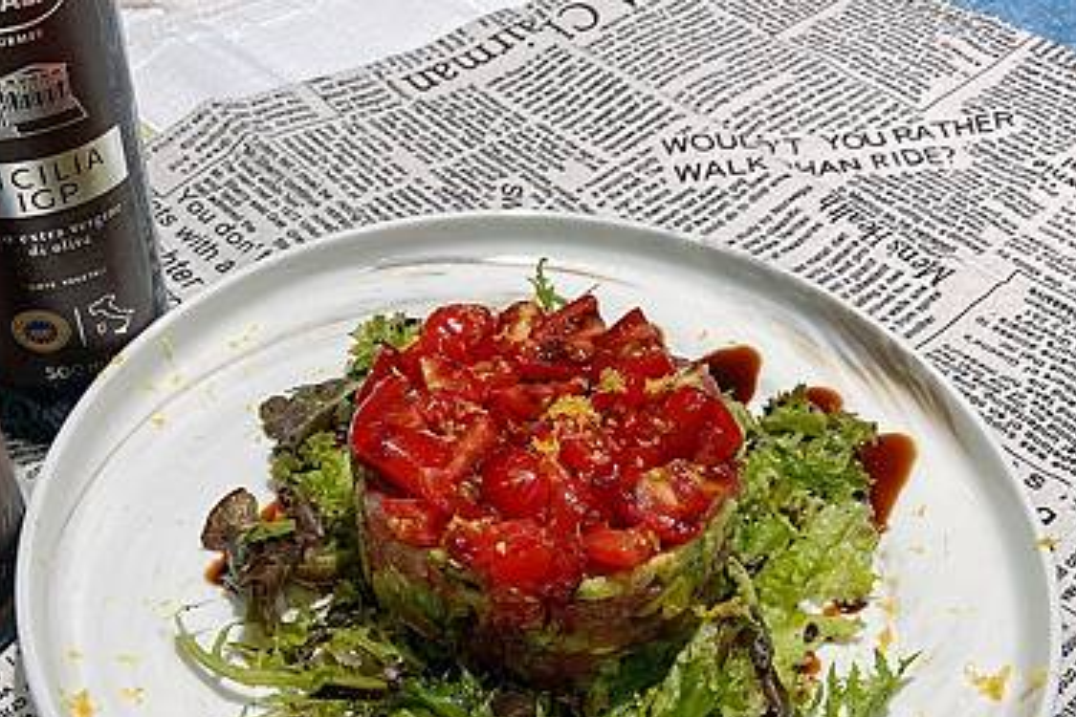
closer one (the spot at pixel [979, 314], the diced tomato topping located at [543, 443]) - the diced tomato topping located at [543, 443]
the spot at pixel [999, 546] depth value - 52.6 centimetres
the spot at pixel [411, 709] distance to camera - 48.6 centimetres
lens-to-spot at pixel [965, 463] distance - 54.6 centimetres
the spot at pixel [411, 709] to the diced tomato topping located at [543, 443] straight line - 6.8 centimetres
